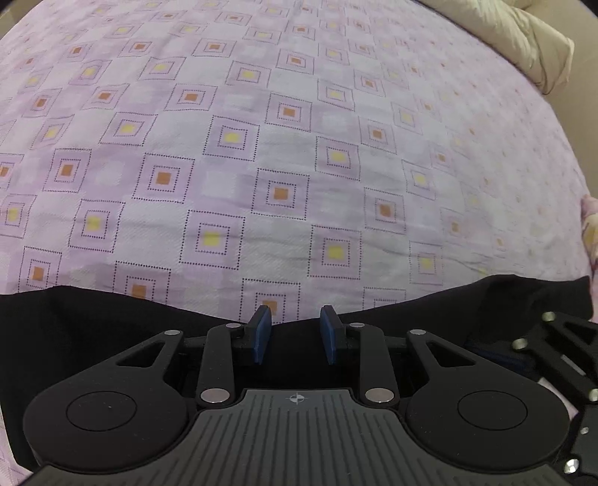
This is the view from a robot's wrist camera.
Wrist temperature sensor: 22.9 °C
(1) Need the closer of the spot at 153,103 and the point at 93,318 to the camera.
Solution: the point at 93,318
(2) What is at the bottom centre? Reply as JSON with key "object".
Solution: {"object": "robot gripper"}
(3) I'd like the distance from the camera to the lilac sheet at 284,150. Round it.
Solution: 18 cm
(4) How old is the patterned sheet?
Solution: I can't tell its age from the photo.
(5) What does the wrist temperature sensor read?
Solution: The wrist temperature sensor reads 22.9 °C.
(6) What's the depth to the spot at 89,191? Round it.
Solution: 13 cm
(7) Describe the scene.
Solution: A lilac and white sheet with a pattern of dotted squares, with orange and yellow centres, fills most of the view. Black fabric lies across its lower part, behind a dark gripper with two blue-tipped fingers. A cream, padded-looking fabric is at the top right.
